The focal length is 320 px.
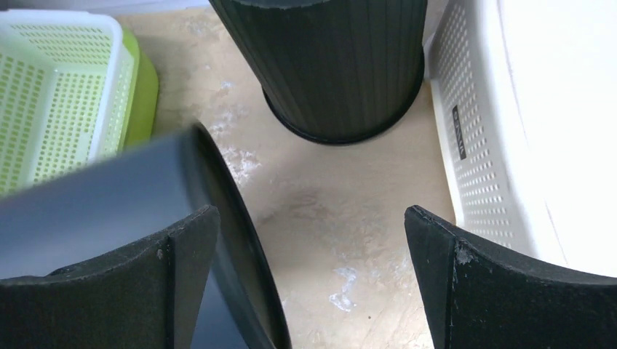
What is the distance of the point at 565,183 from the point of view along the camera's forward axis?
0.732ft

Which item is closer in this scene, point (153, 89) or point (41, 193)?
point (41, 193)

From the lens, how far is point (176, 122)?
1.657ft

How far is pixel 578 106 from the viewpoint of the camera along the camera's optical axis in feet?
0.744

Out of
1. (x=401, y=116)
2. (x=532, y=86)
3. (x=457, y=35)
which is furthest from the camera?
(x=401, y=116)

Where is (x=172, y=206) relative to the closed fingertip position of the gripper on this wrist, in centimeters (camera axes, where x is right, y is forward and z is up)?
(-8.5, 4.2, -0.1)

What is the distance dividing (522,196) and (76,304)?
266mm

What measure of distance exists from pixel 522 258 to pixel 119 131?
1.547ft

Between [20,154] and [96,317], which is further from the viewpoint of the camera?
[20,154]

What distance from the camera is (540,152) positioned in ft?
0.750

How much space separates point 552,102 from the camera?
231 millimetres

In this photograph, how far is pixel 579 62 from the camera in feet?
0.754

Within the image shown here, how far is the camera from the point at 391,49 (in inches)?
10.98

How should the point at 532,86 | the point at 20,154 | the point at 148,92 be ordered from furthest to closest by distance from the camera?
the point at 20,154 → the point at 148,92 → the point at 532,86

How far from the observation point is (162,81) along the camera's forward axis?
1.712 feet

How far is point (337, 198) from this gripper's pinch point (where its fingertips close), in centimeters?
29.9

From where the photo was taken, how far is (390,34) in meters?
0.260

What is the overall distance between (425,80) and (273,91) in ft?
0.749

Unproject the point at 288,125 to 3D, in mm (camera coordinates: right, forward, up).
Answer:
(-38, 461, 78)

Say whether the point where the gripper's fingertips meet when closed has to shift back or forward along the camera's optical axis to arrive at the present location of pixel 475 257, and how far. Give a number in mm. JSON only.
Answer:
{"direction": "back", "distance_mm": 63}

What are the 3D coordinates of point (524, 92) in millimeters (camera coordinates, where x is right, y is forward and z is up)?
(159, 235, 65)

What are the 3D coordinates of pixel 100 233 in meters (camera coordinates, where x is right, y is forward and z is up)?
(-0.129, 0.188, -0.033)

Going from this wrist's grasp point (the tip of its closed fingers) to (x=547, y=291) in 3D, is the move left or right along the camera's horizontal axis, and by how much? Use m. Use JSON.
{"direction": "right", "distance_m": 0.046}

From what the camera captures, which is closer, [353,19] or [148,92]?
[353,19]

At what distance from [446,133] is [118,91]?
1.417ft

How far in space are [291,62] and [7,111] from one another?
53.7 centimetres
